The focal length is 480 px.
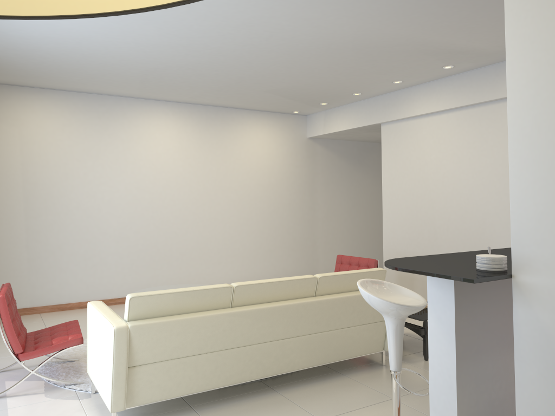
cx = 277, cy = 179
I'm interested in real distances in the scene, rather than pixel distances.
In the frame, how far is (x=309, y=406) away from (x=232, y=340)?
77 centimetres

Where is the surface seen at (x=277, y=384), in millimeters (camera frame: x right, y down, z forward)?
(-2, 1733, 4051)

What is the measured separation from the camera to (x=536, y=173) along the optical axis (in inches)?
82.6

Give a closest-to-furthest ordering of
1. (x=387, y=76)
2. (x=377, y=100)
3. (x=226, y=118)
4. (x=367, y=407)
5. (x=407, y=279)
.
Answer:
(x=367, y=407) → (x=387, y=76) → (x=407, y=279) → (x=377, y=100) → (x=226, y=118)

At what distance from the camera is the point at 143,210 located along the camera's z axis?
753 cm

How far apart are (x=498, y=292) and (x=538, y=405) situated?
836 millimetres

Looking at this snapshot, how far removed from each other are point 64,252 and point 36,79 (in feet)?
8.03

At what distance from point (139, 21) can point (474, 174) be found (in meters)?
4.38

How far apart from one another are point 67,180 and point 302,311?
4618mm

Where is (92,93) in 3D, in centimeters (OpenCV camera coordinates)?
(-278, -130, 722)

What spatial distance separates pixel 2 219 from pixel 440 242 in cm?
599

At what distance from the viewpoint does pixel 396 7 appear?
13.5 feet

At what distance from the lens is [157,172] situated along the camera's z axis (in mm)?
7673

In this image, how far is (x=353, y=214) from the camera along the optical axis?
9.71 metres

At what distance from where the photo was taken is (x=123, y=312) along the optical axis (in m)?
6.73

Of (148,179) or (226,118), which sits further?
(226,118)

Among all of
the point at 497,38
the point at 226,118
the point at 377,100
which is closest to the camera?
the point at 497,38

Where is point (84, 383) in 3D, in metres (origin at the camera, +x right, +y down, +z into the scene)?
(-1.64, 1.74, 4.09)

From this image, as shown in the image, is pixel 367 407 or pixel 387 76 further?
pixel 387 76

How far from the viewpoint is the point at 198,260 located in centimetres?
797

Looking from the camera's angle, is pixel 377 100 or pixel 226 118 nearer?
pixel 377 100

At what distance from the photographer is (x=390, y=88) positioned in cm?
706

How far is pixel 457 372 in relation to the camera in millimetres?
2616
